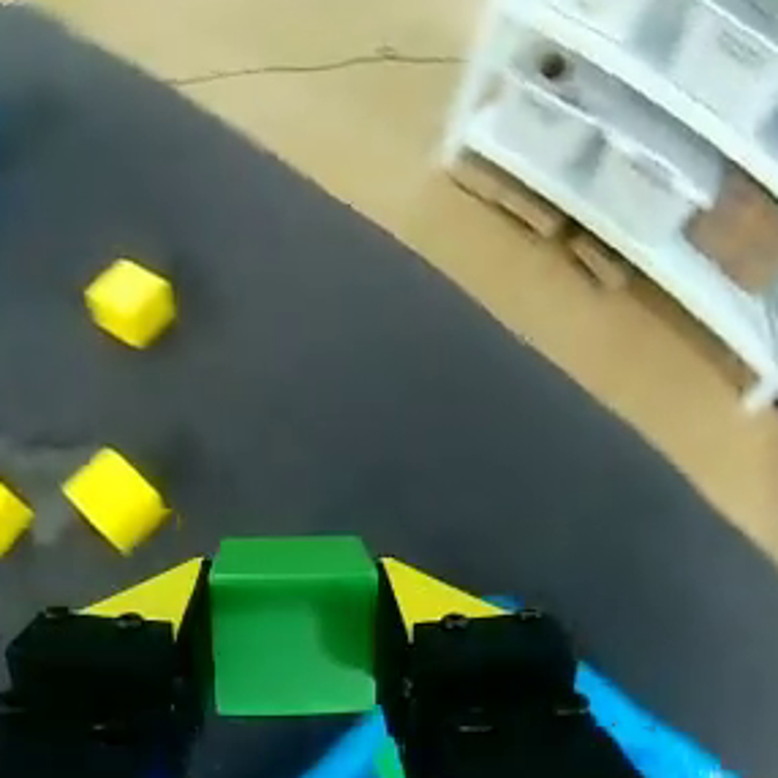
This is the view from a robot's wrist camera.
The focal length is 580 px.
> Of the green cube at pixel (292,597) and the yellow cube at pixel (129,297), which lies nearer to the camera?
The green cube.
